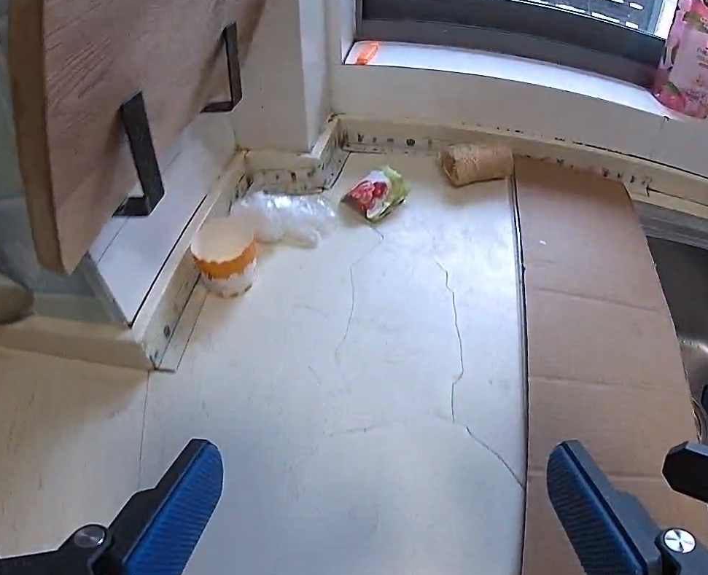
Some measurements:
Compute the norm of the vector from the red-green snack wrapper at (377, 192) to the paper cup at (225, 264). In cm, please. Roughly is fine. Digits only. 18
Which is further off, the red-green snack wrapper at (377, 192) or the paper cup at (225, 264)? red-green snack wrapper
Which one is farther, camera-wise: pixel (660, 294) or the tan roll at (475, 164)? tan roll at (475, 164)
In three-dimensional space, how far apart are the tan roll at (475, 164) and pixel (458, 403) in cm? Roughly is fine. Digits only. 29
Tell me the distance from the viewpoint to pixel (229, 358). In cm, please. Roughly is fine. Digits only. 37
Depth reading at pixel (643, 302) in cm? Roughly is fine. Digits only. 38
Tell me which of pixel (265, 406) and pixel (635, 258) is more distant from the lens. pixel (635, 258)
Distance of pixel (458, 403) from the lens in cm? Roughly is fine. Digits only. 33
